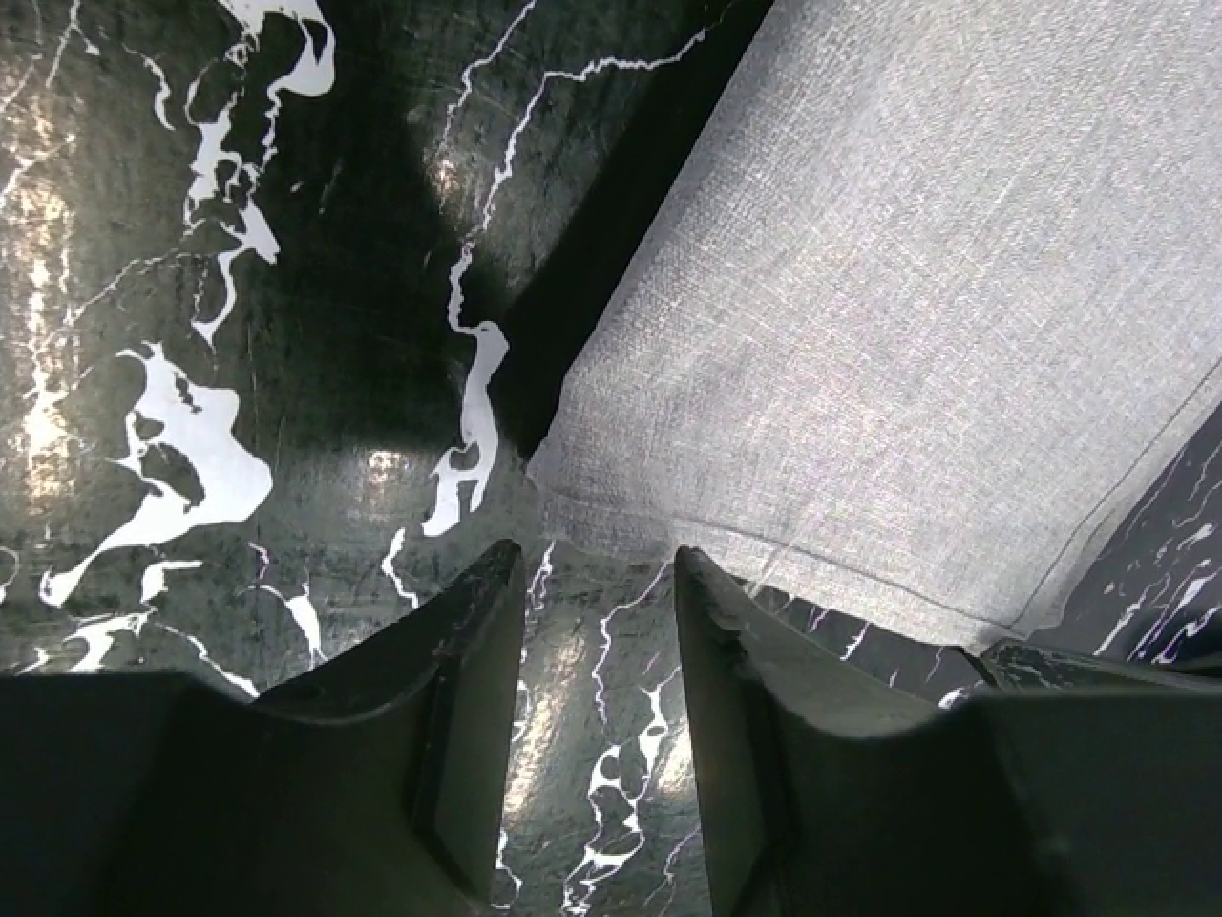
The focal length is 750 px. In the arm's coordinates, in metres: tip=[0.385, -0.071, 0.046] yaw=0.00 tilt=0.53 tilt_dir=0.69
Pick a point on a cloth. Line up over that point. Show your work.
Cloth: at (902, 352)
Spot straight below the gripper: (550, 485)
Gap right in the image ≈ 0.100 m
Gap up in the image ≈ 0.018 m
Image right, in the arm's axes = (cos(yaw), sin(yaw)) = (cos(0.00), sin(0.00)) = (1.000, 0.000)
Image up, in the arm's axes = (-sin(yaw), cos(yaw)) = (0.000, 1.000)
Move = gap right · image right + gap up · image up = 0.100 · (1.000, 0.000) + 0.018 · (0.000, 1.000) = (0.100, 0.018) m
Target = tip + move = (0.385, -0.071) + (0.100, 0.018) = (0.485, -0.053) m
Distance to move = √(0.100² + 0.018²) = 0.102 m
Lined up before the move (within 0.02 m)? 0.102 ≥ 0.02, so no
